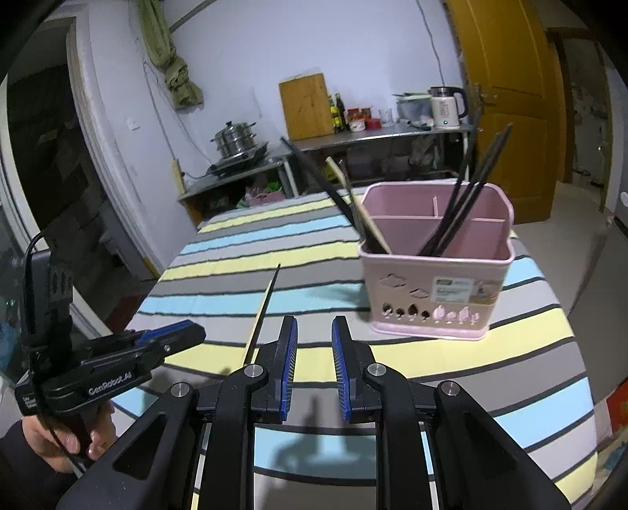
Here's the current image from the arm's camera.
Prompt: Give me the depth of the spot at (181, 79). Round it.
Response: 114 cm

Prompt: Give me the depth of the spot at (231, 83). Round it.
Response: 129 cm

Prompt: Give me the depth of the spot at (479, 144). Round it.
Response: 104 cm

